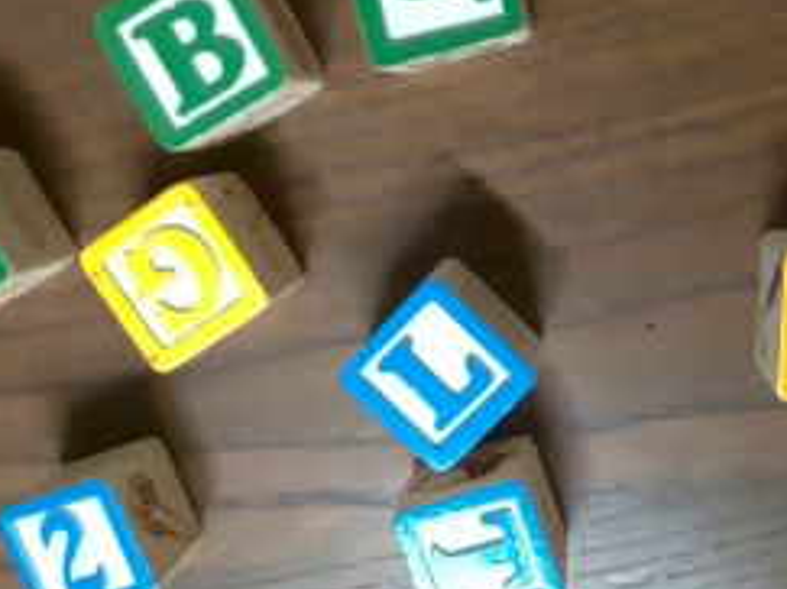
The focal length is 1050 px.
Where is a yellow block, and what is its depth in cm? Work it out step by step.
Location: (195, 263)
Edges: (117, 319), (263, 217)
Size in pixels = √((263 − 117)² + (319 − 217)²) = 178 px
Real size ≈ 3.7 cm
Distance = focal length × real size ÷ size in pixels = 1050 × 3.7 ÷ 178 = 21.8 cm
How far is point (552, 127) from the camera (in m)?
0.228
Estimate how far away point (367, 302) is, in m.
0.242
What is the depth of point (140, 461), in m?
0.246
